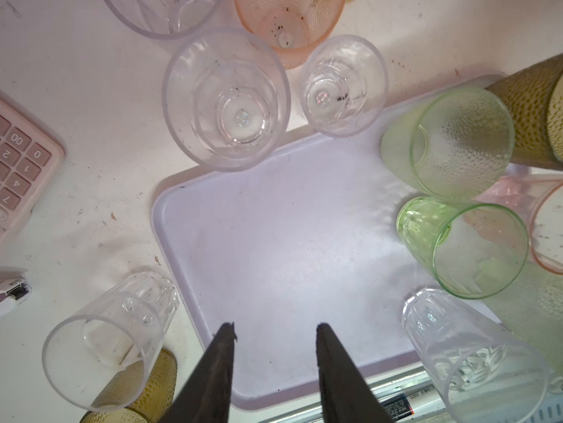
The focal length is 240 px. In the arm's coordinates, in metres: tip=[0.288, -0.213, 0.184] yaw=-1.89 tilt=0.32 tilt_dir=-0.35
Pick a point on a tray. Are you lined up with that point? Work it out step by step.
Tray: pixel (286, 254)
Where the gripper would land: (270, 227)
Offset right in the image ≈ 0.017 m
Offset up in the image ≈ -0.028 m
Image right, in the arm's axes = (cos(yaw), sin(yaw)) = (cos(-1.89), sin(-1.89)) = (-0.314, -0.949)
Image up, in the arm's axes = (-sin(yaw), cos(yaw)) = (0.949, -0.314)
Move = offset right × image right + offset up × image up = 0.017 × (-0.314, -0.949) + (-0.028) × (0.949, -0.314) = (-0.032, -0.007) m
New position = tip + move = (0.288, -0.213) + (-0.032, -0.007) = (0.256, -0.220) m
Distance to move = √((-0.032)² + (-0.007)²) = 0.033 m
Lined up (within 0.02 m)? 0.033 ≥ 0.02, so no
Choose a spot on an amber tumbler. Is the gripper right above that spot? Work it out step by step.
Amber tumbler: pixel (562, 98)
Where the gripper would land: (270, 227)
Offset right in the image ≈ 0.179 m
Offset up in the image ≈ 0.100 m
Image right, in the arm's axes = (cos(yaw), sin(yaw)) = (cos(-1.89), sin(-1.89)) = (-0.314, -0.949)
Image up, in the arm's axes = (-sin(yaw), cos(yaw)) = (0.949, -0.314)
Move = offset right × image right + offset up × image up = 0.179 × (-0.314, -0.949) + 0.100 × (0.949, -0.314) = (0.039, -0.201) m
New position = tip + move = (0.288, -0.213) + (0.039, -0.201) = (0.327, -0.414) m
Distance to move = √(0.039² + (-0.201)²) = 0.205 m
Lined up (within 0.02 m)? 0.205 ≥ 0.02, so no
